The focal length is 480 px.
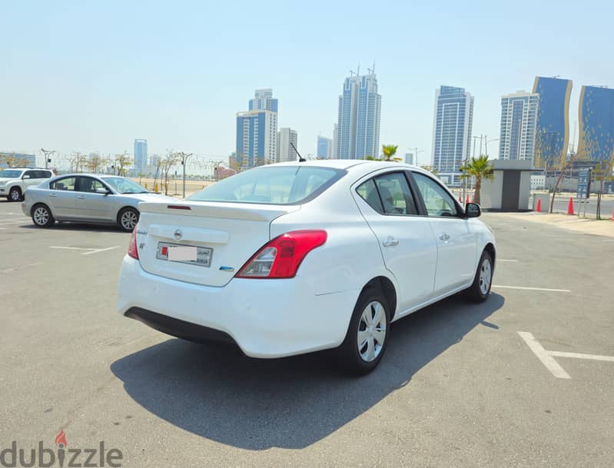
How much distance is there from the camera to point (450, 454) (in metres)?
2.60

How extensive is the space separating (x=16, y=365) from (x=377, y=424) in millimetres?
2790

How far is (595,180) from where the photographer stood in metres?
33.0

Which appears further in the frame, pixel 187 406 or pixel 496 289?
pixel 496 289

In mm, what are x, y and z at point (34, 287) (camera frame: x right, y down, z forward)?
(-3591, 700, 6332)

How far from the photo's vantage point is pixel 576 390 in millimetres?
3514

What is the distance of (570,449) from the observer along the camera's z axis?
8.78 feet

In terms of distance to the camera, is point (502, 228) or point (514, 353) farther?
point (502, 228)

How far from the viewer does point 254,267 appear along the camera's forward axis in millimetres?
3020

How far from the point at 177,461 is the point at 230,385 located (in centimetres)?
97

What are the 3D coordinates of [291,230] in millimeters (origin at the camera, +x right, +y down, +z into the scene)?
(-99, -20, 3084)

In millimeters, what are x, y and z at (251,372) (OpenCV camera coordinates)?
(-426, 1065, 3693)

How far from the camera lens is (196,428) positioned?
2.81 m

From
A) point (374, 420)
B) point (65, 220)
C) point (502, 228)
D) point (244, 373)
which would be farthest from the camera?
point (502, 228)

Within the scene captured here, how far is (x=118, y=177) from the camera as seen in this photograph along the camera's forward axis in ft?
45.1

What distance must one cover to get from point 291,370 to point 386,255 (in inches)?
45.7

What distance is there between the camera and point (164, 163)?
5622 cm

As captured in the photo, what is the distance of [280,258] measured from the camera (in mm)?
3004

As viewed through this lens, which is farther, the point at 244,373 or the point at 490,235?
the point at 490,235

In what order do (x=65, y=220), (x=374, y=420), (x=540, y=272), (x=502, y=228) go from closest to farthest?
(x=374, y=420) < (x=540, y=272) < (x=65, y=220) < (x=502, y=228)

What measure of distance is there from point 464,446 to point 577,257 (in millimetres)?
9336

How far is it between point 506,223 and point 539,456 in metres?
19.9

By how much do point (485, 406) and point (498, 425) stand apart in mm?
246
